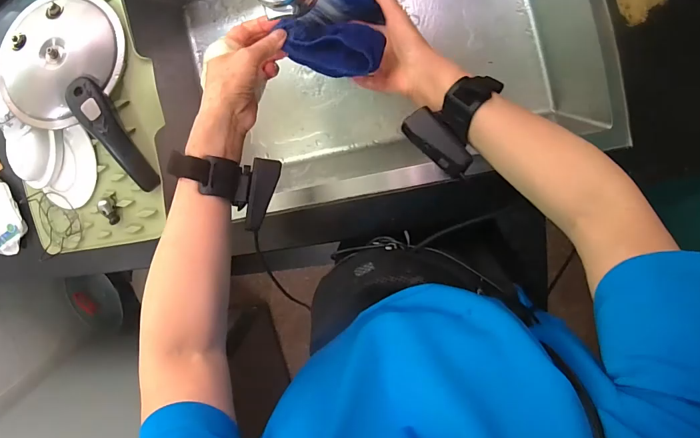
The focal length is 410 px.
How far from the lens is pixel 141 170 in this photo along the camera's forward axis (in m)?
0.50

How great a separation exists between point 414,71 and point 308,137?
1.069 ft

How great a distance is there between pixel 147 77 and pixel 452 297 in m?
0.48

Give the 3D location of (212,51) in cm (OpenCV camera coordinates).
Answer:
(-13.7, -16.8, 37.2)

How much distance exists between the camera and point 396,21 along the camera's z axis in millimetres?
393

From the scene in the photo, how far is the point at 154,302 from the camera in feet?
1.03

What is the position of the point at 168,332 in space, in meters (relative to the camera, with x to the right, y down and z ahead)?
(-0.149, 0.095, 0.306)

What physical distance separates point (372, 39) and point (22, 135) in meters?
0.53

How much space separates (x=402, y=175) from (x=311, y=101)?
248 millimetres

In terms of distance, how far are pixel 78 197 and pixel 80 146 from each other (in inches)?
3.24

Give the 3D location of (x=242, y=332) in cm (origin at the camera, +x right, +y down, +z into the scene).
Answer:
(-38.4, 41.1, 140.6)

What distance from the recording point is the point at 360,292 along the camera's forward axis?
0.45 m

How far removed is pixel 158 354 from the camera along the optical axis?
0.30 meters

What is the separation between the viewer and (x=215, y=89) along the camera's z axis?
0.34 m

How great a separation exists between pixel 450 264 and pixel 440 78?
199 mm

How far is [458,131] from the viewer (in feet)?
1.22

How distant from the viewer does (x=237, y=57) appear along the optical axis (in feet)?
1.16

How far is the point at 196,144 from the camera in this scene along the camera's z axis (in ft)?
1.12
